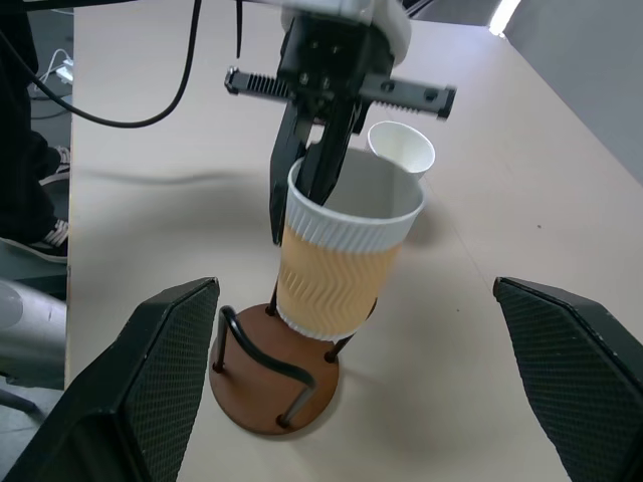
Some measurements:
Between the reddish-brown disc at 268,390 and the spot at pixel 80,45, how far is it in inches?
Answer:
18.7 in.
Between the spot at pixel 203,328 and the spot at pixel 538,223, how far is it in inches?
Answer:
20.2 in.
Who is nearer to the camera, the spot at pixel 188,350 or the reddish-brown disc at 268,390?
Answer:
The spot at pixel 188,350.
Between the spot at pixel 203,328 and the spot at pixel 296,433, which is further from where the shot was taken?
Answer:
The spot at pixel 296,433.
